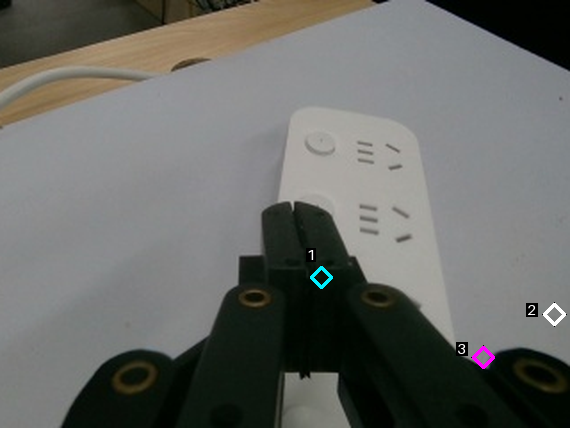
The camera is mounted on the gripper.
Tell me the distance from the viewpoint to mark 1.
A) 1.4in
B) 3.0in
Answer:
B
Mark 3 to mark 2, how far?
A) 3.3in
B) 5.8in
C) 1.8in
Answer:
C
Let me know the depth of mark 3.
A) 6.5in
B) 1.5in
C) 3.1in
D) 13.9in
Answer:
A
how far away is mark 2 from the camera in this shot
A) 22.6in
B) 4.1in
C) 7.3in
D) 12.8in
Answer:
C
